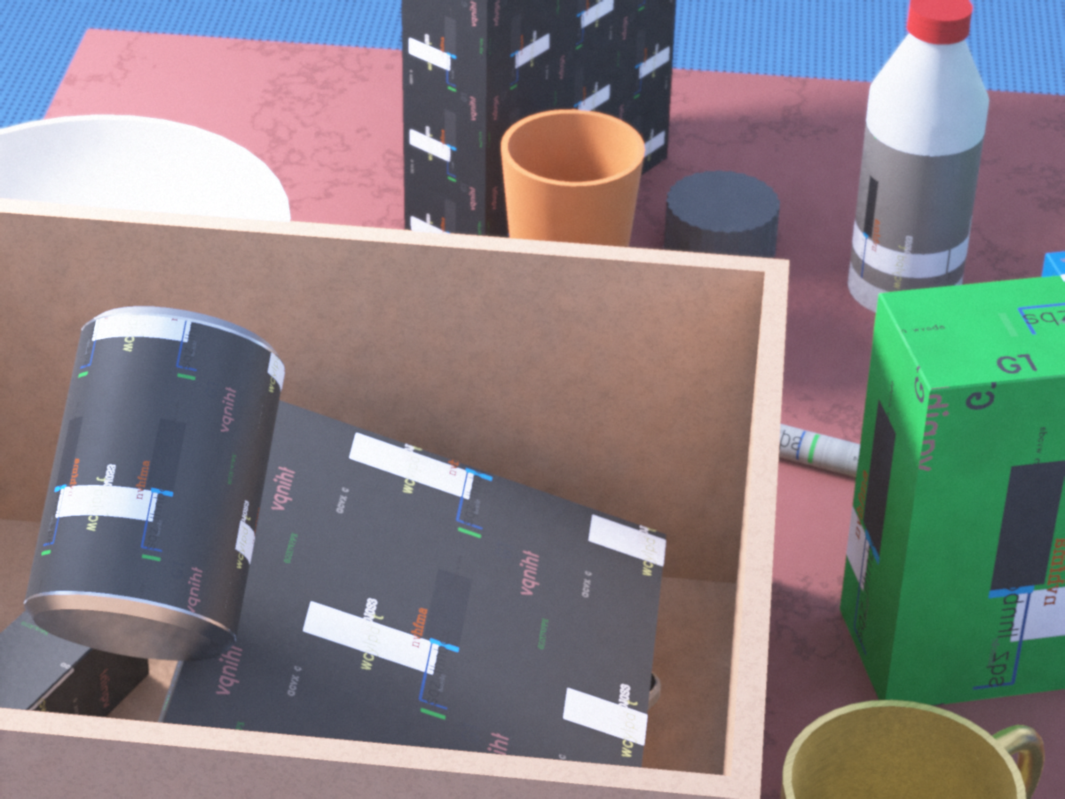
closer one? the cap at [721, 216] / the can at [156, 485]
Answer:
can
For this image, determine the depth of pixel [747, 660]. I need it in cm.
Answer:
84.2
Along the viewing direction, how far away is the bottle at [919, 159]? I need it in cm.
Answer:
123.4
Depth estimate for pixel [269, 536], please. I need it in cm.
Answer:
97.3
